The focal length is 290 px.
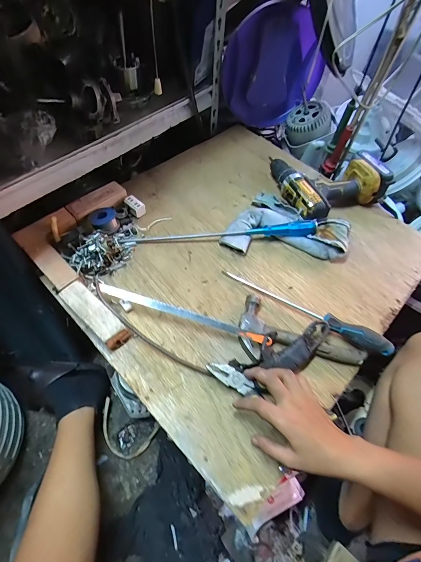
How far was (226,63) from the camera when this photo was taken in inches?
27.08

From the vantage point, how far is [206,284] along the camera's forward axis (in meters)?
0.534

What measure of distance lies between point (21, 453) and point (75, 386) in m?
0.188

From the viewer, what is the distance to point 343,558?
0.468 m

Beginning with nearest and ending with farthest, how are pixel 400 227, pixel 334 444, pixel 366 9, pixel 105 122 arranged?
pixel 334 444
pixel 105 122
pixel 400 227
pixel 366 9

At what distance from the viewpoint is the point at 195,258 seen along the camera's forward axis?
0.565 meters

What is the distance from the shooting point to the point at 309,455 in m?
0.347

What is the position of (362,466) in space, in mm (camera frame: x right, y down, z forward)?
(178, 218, 338)

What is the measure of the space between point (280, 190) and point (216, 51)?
350 millimetres

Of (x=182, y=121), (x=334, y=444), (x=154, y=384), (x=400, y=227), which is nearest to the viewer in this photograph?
(x=334, y=444)

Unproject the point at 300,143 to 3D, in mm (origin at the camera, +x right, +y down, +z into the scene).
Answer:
(245, -371, 778)

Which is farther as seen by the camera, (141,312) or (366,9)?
(366,9)

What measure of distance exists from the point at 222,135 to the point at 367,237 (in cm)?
46.9

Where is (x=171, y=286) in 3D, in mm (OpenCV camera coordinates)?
(-72, 10, 528)

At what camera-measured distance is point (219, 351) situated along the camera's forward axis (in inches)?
18.54

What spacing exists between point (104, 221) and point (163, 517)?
605 millimetres

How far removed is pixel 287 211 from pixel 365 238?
17.7 centimetres

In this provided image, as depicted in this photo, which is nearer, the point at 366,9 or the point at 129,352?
the point at 129,352

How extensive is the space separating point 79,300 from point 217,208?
346mm

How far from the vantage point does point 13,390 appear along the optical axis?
0.684 m

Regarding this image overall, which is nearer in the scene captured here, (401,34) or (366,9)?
(401,34)

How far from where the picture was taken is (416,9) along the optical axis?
43.2 cm

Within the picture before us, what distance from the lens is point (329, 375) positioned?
464 mm
